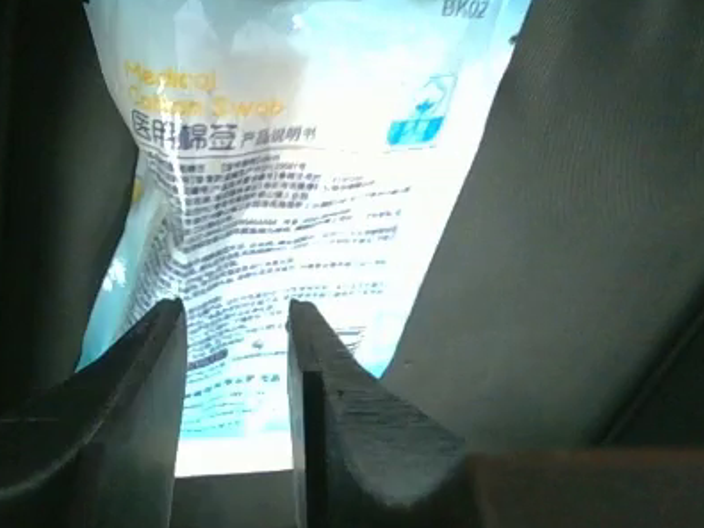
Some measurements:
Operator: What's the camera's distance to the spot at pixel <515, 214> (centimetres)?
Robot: 21 centimeters from the camera.
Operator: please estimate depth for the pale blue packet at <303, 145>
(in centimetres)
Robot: 16 centimeters, roughly.
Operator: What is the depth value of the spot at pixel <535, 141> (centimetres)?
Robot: Somewhere near 20 centimeters.
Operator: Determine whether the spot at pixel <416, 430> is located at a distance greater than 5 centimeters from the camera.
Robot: yes
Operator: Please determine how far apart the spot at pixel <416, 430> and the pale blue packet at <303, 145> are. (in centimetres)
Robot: The distance is about 9 centimeters.
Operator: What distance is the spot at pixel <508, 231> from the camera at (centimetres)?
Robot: 22 centimeters.
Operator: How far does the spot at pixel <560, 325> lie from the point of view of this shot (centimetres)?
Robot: Roughly 24 centimeters from the viewpoint.
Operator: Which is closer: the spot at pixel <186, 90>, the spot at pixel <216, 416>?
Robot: The spot at pixel <186, 90>, by the look of it.
